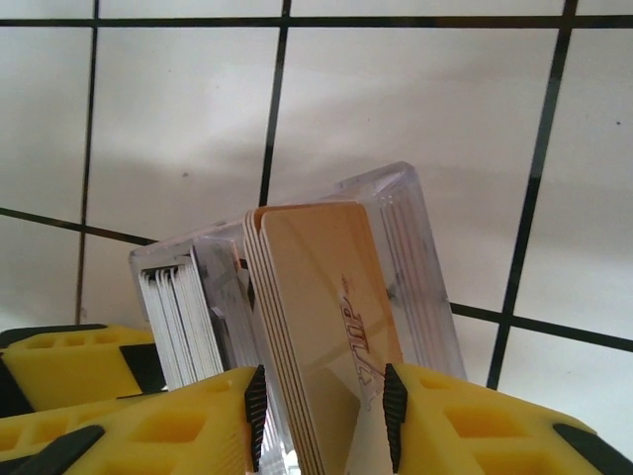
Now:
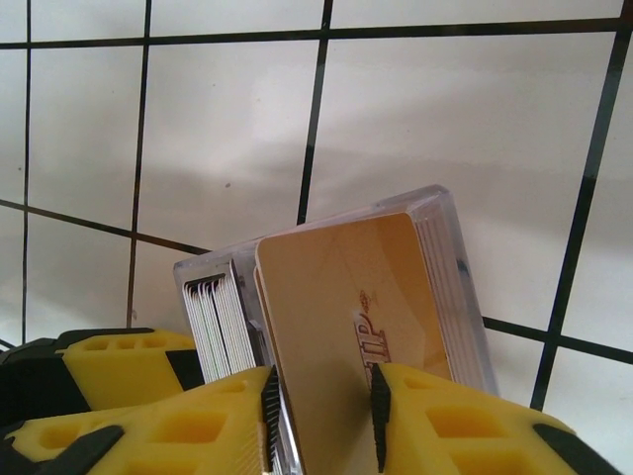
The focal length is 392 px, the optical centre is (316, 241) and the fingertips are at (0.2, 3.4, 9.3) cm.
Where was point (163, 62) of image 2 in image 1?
[114, 46]
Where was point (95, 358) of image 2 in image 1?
[39, 357]
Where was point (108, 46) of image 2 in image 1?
[52, 26]
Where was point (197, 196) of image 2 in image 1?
[153, 187]
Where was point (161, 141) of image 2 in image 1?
[113, 128]
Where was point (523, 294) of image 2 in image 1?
[478, 278]
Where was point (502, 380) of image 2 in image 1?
[466, 363]
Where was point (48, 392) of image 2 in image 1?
out of view
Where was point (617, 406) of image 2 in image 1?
[565, 379]
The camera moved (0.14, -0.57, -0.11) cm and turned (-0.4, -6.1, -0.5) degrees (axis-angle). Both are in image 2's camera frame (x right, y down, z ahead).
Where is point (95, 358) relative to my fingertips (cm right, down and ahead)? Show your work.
In image 1: (39, 357)
Lens distortion: small
Corrected for the turn = (39, 357) rotated by (0.4, 6.1, 0.5) degrees = (97, 345)
Disparity in y = 345 - 358 = -13 px
Pixels from centre = 345 - 241 = 104 px
Depth = (focal length × move down - pixels from centre × move ahead) / disparity = (392 × (-0.57) - 104 × (-0.11)) / (-13) = (-223.44 - (-11.44)) / (-13) = -212 / (-13) = 16.3 cm
Right of the camera = (x - centre x) × depth / focal length = (95 - 316) × 16.3 / 392 = -9.2 cm
Down from the camera = (y - centre y) × depth / focal length = (358 - 241) × 16.3 / 392 = 4.9 cm
Offset = (right, down, depth) - fingertips = (-9.2, 4.9, 16.3) - (0.2, 3.4, 9.3) = (-9.4, 1.5, 7.0) cm
Would the fingertips close on that exact spot? no
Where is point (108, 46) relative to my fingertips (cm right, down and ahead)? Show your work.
In image 1: (52, 26)
Lens distortion: small
Corrected for the turn = (52, 26) rotated by (0.4, 6.1, 0.5) degrees = (110, 34)
Disparity in y = 34 - 46 = -12 px
Pixels from centre = 34 - 241 = -207 px
Depth = (focal length × move down - pixels from centre × move ahead) / disparity = (392 × (-0.57) - (-207) × (-0.11)) / (-12) = (-223.44 - 22.77) / (-12) = -246.21 / (-12) = 20.5 cm
Right of the camera ≈ -11.0 cm
Down from the camera ≈ -10.4 cm
Offset = (right, down, depth) - fingertips = (-11.0, -10.4, 20.5) - (0.2, 3.4, 9.3) = (-11.2, -13.8, 11.2) cm
Would the fingertips close on that exact spot? no
